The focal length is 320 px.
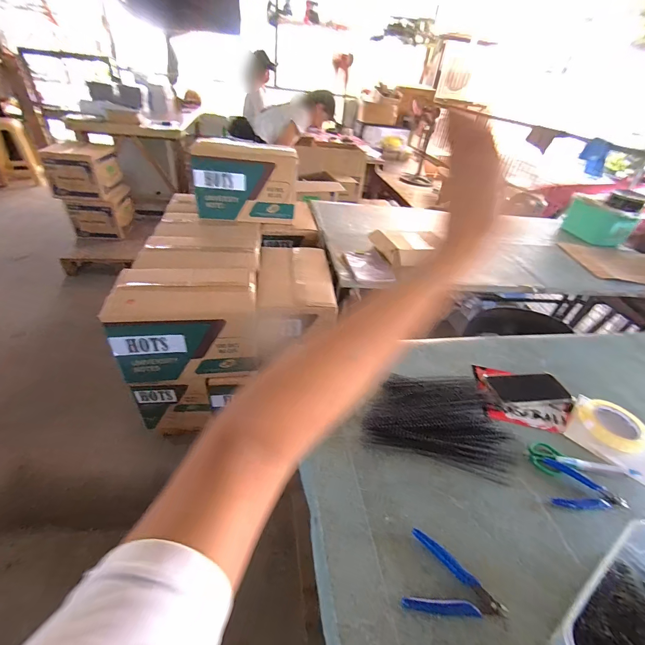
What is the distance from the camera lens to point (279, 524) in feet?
2.65

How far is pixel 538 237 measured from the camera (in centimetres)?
208.4

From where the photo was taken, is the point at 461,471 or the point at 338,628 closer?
the point at 338,628

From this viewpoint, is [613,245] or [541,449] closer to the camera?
[541,449]

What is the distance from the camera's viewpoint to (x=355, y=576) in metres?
0.40

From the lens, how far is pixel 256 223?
1.56m

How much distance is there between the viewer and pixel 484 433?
572 millimetres

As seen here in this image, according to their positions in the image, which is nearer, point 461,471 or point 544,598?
point 544,598

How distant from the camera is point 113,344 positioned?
100.5 cm

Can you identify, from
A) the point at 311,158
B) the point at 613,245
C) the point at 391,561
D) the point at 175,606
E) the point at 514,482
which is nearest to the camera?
the point at 175,606

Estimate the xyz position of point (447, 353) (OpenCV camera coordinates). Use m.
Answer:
(0.293, 0.074, 0.752)

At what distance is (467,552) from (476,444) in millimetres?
175

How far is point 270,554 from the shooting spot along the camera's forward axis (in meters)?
0.78

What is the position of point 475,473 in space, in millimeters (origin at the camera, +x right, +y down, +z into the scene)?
(249, 245, 524)

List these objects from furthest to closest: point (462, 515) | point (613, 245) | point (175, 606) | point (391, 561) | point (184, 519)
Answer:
point (613, 245)
point (462, 515)
point (391, 561)
point (184, 519)
point (175, 606)

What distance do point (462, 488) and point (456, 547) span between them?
0.09 m

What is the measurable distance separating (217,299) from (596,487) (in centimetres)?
103.5

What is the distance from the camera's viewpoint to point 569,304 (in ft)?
7.50

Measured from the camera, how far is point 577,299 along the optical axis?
223.1 centimetres

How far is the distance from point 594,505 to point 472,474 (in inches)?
7.46

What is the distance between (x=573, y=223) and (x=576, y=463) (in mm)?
2175

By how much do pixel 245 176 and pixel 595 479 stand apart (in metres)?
1.54

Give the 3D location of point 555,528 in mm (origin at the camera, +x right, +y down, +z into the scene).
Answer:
(339, 300, 468)
